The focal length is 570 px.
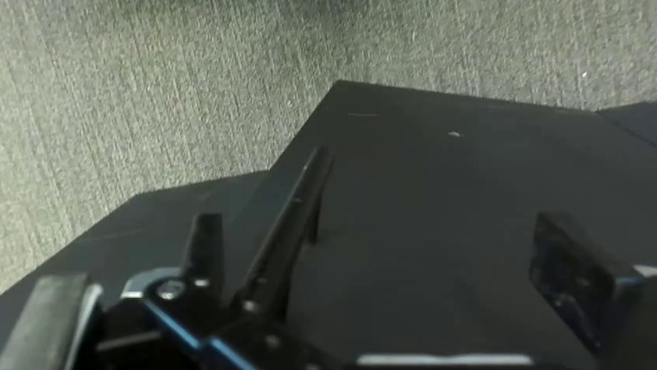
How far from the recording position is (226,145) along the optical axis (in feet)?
3.044

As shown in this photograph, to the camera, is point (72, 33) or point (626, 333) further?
point (72, 33)

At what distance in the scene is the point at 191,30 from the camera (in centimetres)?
87.2

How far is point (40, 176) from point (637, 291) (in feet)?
3.363

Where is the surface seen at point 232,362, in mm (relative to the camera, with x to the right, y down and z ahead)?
(-15, 27, 87)

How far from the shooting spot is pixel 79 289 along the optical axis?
108mm

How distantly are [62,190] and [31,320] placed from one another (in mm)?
969

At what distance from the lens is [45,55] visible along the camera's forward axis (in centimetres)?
90.6

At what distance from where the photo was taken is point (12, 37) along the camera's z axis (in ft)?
2.962

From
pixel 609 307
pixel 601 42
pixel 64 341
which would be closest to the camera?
pixel 64 341

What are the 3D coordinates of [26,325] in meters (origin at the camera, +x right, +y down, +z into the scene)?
(-0.054, 0.025, 0.099)

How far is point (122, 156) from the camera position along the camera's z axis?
0.945 metres

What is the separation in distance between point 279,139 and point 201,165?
0.463ft

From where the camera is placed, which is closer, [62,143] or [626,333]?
[626,333]

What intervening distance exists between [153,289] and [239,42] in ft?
2.640

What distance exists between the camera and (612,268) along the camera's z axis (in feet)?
0.438

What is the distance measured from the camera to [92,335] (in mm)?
102
